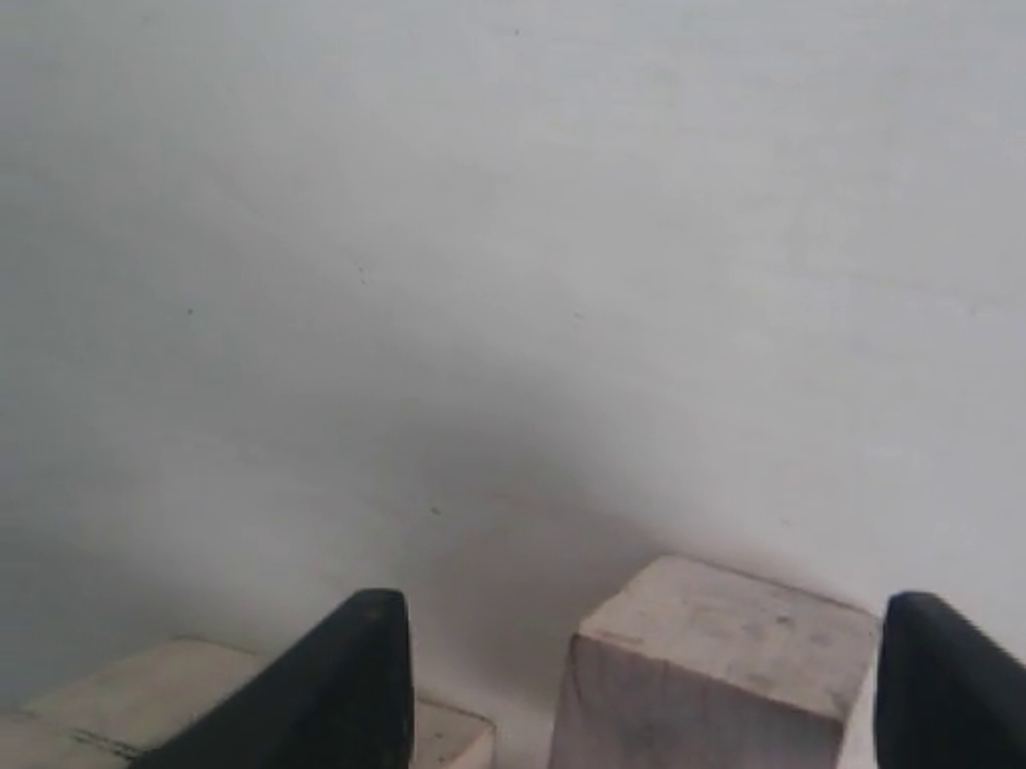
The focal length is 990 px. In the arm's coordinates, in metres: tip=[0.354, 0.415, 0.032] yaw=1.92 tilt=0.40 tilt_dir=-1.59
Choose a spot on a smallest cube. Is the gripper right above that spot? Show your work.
Smallest cube: at (705, 747)
Going straight down, the gripper lands at: (738, 525)
Error right in the picture ≈ 0.007 m, ignoring height (the point only appears left of the landing spot because of the viewpoint)
Error up in the picture ≈ -0.016 m
Picture right, in the arm's axes = (cos(yaw), sin(yaw)) = (cos(1.92), sin(1.92)) = (-0.342, 0.940)
Picture up, in the arm's axes = (-sin(yaw), cos(yaw)) = (-0.940, -0.342)
Move = error right * picture right + error up * picture up = 0.007 * (-0.342, 0.940) + (-0.016) * (-0.940, -0.342) = (0.013, 0.012) m
Target = tip + move = (0.354, 0.415) + (0.013, 0.012) = (0.367, 0.427) m
Length of the move = sqrt(0.013^2 + 0.012^2) = 0.018 m
Lined up (within 0.02 m)? 0.018 < 0.02, so yes
